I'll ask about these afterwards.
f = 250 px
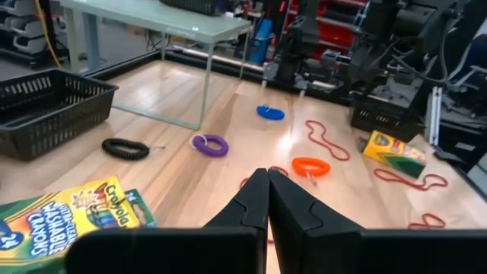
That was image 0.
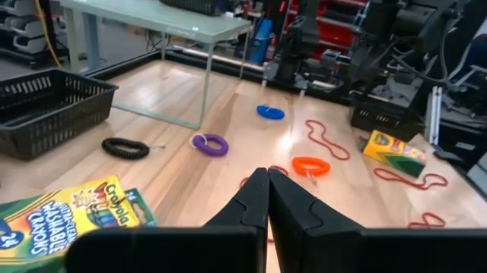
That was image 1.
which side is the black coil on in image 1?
left

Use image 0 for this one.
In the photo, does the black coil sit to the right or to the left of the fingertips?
left

